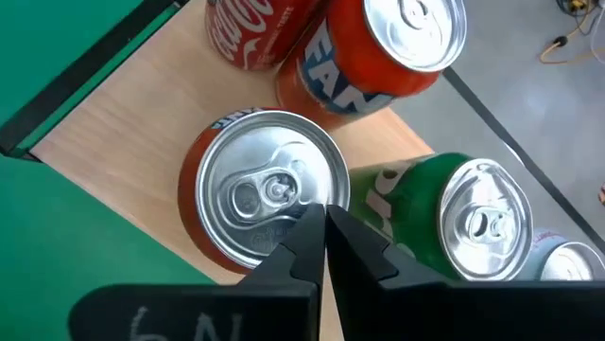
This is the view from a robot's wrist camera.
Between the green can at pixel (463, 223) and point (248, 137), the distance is 4 in.
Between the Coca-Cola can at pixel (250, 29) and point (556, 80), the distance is 94 in.
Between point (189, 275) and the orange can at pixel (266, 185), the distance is 11 in.
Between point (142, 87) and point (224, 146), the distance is 5 in.
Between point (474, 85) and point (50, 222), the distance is 73 in.
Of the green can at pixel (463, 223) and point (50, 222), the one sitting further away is point (50, 222).
